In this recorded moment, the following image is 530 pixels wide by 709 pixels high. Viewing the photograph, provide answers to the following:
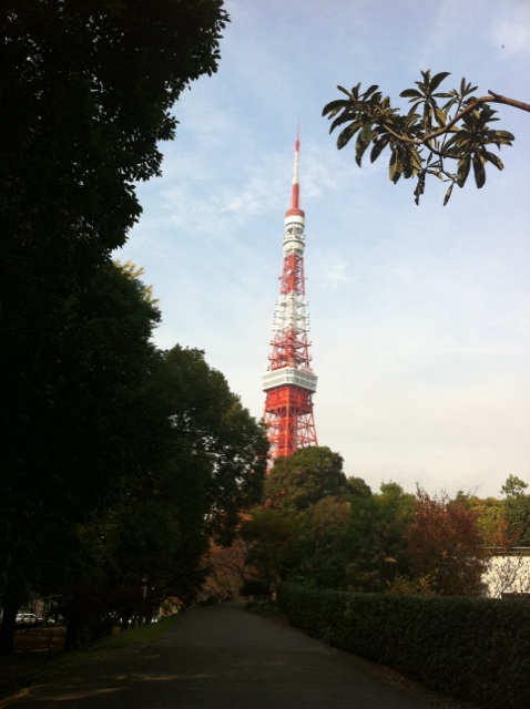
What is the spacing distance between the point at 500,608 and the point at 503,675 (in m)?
0.84

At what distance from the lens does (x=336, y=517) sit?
30.8m

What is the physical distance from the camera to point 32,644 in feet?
95.6

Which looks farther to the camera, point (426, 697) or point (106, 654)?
point (106, 654)

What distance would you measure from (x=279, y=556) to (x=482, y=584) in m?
17.3

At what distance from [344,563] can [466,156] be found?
2015 centimetres

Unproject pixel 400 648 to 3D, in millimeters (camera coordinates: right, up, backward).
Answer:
(2544, -5513, -12984)

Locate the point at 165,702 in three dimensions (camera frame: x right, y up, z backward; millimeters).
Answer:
(-1299, -4566, -9078)

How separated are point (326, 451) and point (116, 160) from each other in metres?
57.7

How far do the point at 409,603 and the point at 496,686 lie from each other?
3.83 meters

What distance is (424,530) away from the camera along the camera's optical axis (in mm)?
22531

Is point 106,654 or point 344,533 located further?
point 344,533

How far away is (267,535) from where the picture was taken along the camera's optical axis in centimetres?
3900

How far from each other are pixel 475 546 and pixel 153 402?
14.8 m

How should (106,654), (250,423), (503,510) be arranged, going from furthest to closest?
1. (503,510)
2. (250,423)
3. (106,654)

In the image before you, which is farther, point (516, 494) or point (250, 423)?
point (516, 494)

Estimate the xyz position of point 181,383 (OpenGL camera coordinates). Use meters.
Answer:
(-3.72, -1.31, -30.80)

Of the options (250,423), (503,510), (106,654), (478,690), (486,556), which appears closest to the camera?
(478,690)

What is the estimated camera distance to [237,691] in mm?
10141

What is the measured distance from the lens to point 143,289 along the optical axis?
24.6 m

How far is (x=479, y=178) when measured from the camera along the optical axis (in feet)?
27.6

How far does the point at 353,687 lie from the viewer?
1114 cm

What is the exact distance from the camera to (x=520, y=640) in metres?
8.77
